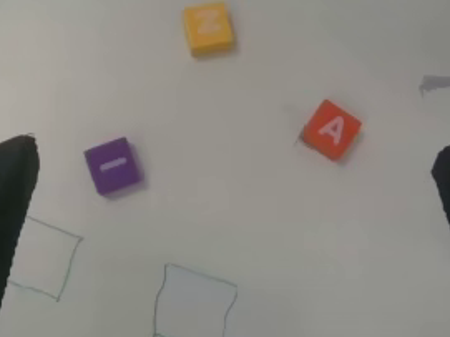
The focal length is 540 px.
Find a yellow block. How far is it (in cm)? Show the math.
Pixel: (206, 19)
Endpoints: (204, 6), (213, 51)
Apparent span = sqrt((213 - 204)^2 + (51 - 6)^2) = 46 px
True span ≈ 3.2 cm
Depth = focal length * true span / apparent span = 540 * 3.2 / 46 = 37.6 cm
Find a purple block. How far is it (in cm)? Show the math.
Pixel: (110, 158)
Endpoints: (104, 145), (121, 188)
Apparent span = sqrt((121 - 104)^2 + (188 - 145)^2) = 46 px
True span ≈ 3.0 cm
Depth = focal length * true span / apparent span = 540 * 3.0 / 46 = 35.2 cm
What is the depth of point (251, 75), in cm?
38.1
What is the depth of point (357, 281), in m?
0.362
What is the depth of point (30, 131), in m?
0.369
